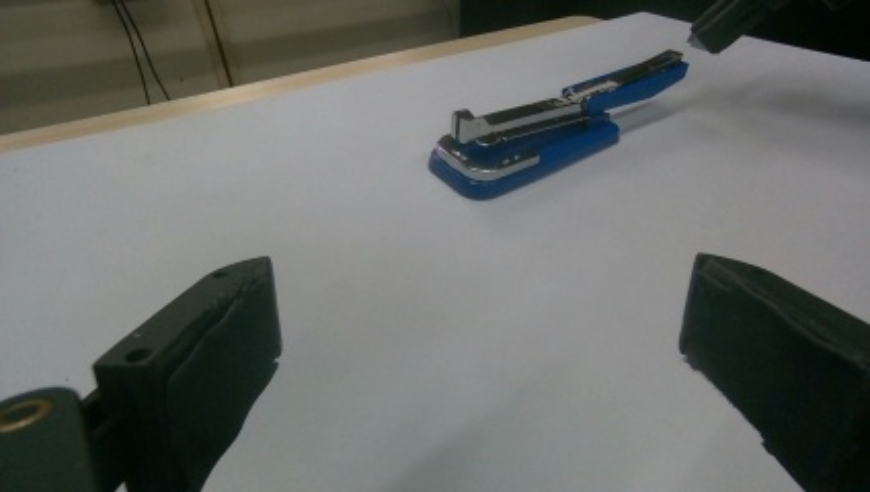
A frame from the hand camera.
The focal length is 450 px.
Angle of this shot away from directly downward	49 deg
